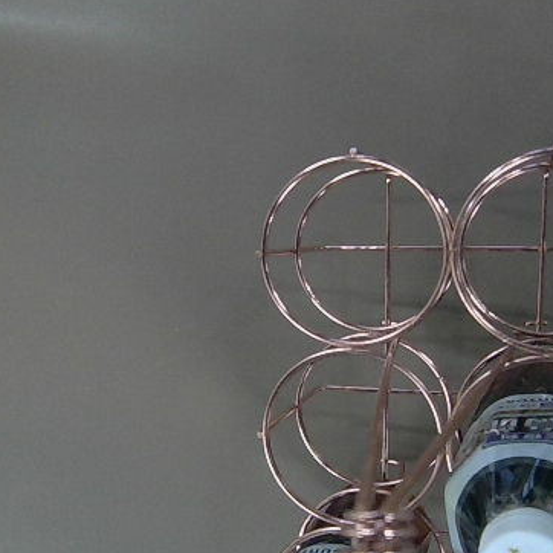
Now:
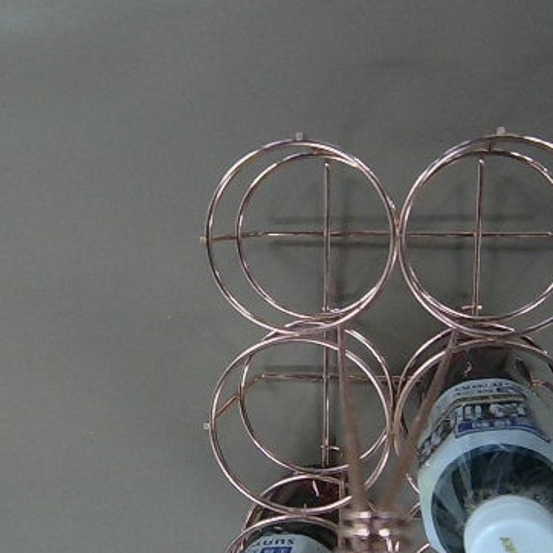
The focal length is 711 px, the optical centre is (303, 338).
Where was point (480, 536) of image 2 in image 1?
moved
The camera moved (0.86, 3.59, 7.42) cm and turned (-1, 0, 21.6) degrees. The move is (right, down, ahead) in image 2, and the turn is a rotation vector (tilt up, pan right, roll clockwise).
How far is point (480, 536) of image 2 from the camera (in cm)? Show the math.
Same point in image 1: it moved, so can't triangulate
Estimated depth: about 23.6 cm
